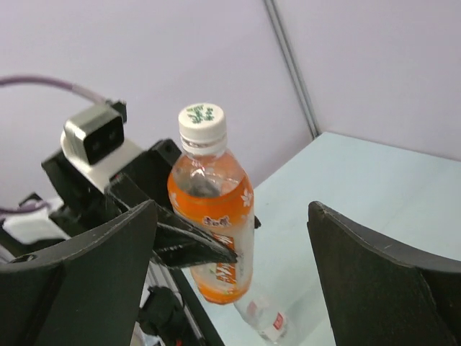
Which way, up or down in the image, would the cap at pixel (202, 120) have to slide to end up at the tall orange bottle? Down
Is the cap at pixel (202, 120) narrow enough to fit in a gripper that opens to 2 in? (Y/N) Y
